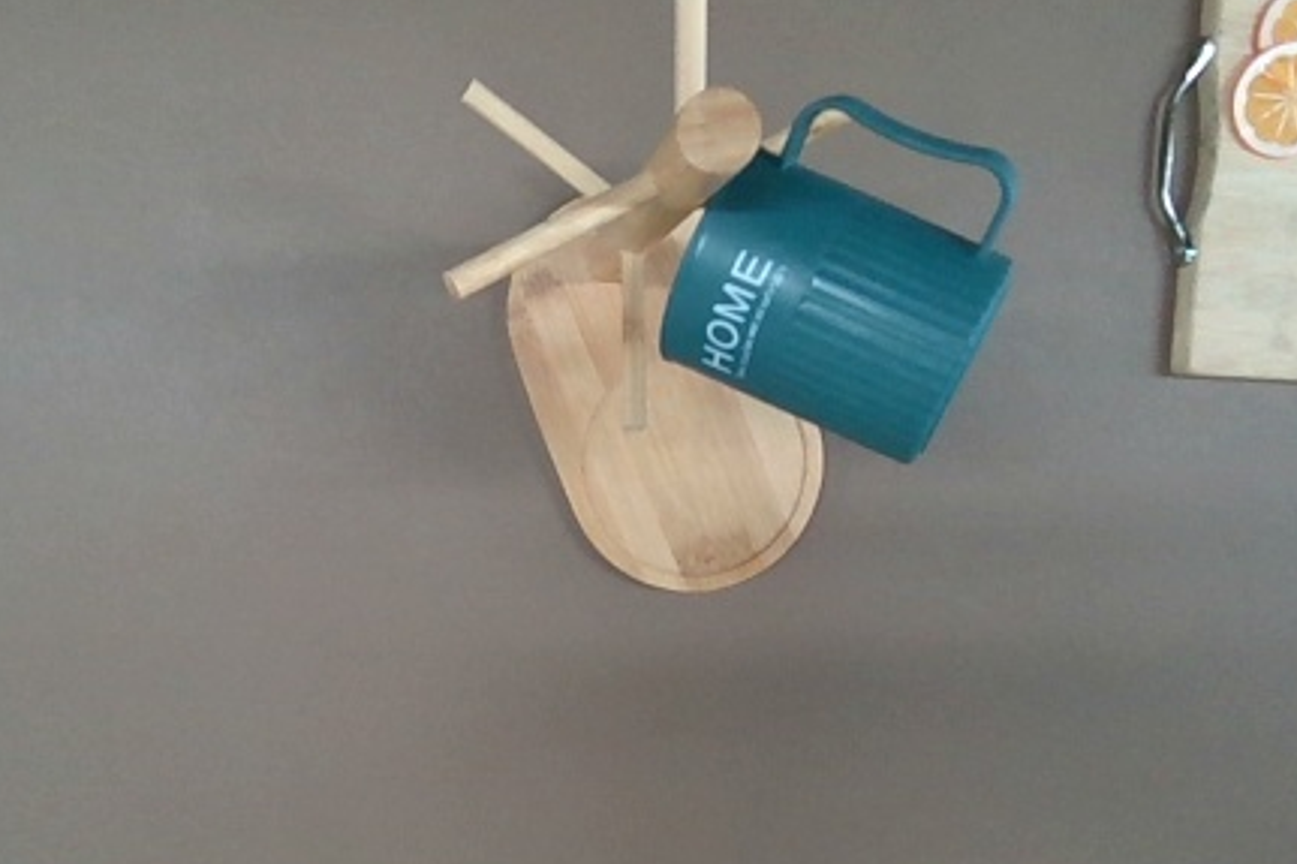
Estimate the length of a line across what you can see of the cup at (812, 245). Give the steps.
True span ≈ 9.5 cm
Edge pixels: (711, 201), (989, 324)
Span in pixels = √((989 - 711)² + (324 - 201)²) = 304 px
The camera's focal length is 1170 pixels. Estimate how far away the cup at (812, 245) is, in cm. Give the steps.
Depth = focal length × true span / span in pixels = 1170 × 9.5 / 304 = 36.6 cm
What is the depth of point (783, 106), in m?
0.614
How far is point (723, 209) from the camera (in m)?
0.375
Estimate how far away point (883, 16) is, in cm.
61.1
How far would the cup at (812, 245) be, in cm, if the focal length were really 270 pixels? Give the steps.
Depth = focal length × true span / span in pixels = 270 × 9.5 / 304 = 8.4 cm
